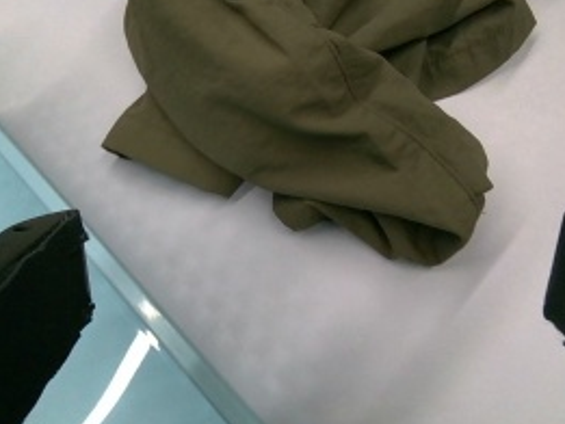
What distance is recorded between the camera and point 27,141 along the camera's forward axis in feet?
0.859

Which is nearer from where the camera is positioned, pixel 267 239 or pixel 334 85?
pixel 334 85

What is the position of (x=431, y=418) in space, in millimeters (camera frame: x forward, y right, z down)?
(179, 57, 79)

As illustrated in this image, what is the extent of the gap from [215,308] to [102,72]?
0.159 metres

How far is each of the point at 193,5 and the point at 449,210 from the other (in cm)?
12.2

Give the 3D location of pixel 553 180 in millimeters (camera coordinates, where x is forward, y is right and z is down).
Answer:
(208, 120, -14)

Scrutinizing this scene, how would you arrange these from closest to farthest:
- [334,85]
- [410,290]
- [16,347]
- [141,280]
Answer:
[16,347] < [334,85] < [410,290] < [141,280]

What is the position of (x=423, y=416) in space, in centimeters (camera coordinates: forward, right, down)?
(17.9, 5.4, 7.9)

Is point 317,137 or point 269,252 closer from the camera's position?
point 317,137

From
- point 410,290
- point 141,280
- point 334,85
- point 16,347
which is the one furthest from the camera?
point 141,280

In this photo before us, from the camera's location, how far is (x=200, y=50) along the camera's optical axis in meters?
0.175

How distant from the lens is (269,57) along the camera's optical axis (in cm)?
16.8

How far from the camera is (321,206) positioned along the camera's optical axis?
198mm

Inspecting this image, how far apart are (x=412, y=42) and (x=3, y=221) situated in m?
0.224

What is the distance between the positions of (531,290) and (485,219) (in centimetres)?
3.5

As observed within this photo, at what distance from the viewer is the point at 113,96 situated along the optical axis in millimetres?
265

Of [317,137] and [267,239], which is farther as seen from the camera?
[267,239]

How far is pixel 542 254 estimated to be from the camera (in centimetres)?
19.7

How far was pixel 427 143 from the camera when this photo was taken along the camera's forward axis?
176 millimetres

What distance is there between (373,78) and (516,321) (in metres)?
0.112

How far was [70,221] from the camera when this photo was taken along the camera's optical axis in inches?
3.33

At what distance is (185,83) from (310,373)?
0.419ft

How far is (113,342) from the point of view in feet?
0.683
